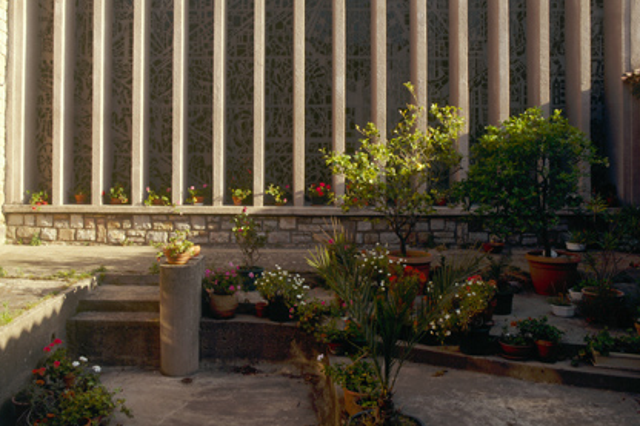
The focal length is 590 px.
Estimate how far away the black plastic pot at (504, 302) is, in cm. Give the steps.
Opposite edges: (503, 289), (503, 315)
Actual size: about 33.9 cm
Size in the image = 315 - 289 = 26 px
Distance from the camera = focal length * actual size / size in the image = 590 * 33.9 / 26 = 769.3 cm
